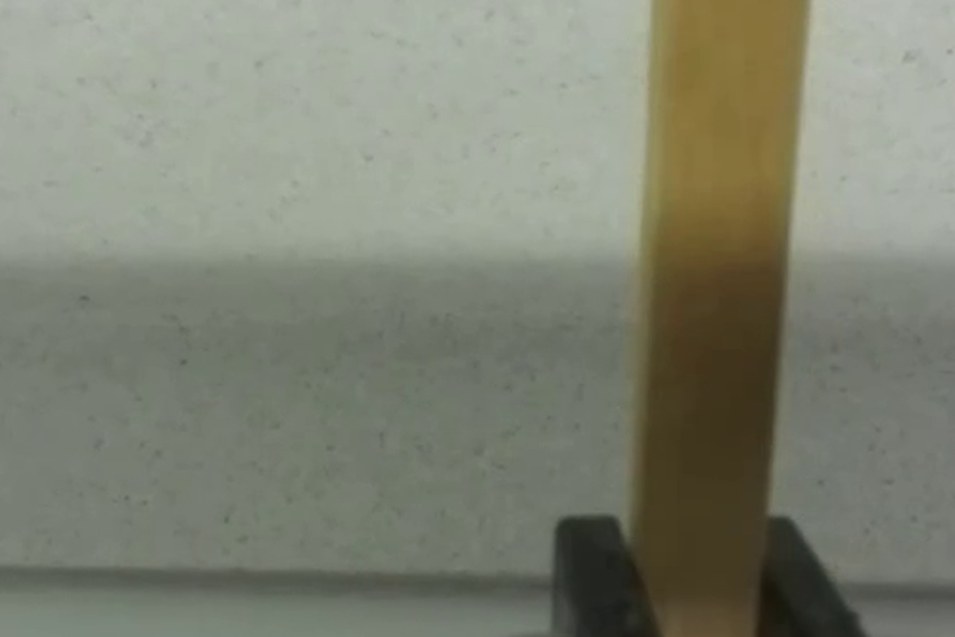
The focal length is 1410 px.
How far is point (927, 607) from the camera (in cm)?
45.9
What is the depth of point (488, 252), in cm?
47.1
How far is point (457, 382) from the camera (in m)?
0.499
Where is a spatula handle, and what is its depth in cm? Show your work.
Position in the image: (727, 83)
Opposite edges: (640, 252), (786, 262)
Apparent size = √((786 - 640)² + (262 - 252)²) = 146 px
Actual size ≈ 1.4 cm
Depth = focal length × actual size / apparent size = 1410 × 1.4 / 146 = 13.5 cm
